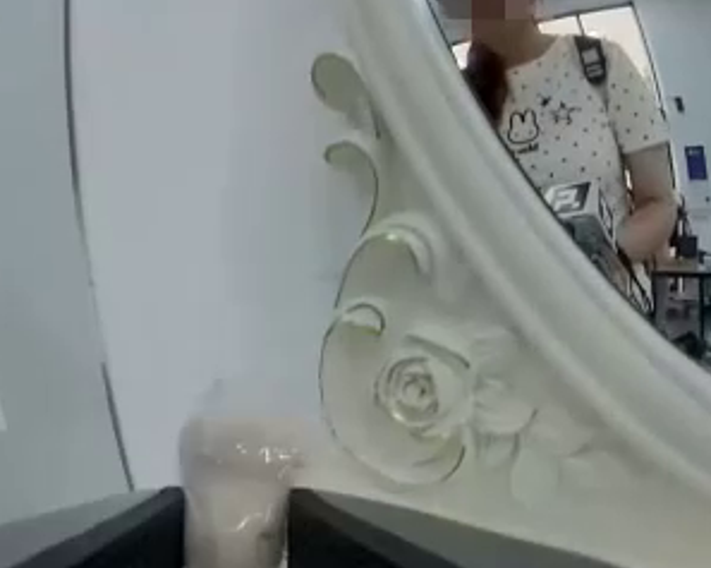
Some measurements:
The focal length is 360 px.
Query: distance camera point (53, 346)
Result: approx. 575 mm
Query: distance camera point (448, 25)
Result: approx. 206 mm
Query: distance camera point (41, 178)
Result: approx. 559 mm
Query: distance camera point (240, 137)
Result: approx. 351 mm
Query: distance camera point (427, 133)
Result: approx. 203 mm
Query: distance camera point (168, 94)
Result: approx. 405 mm
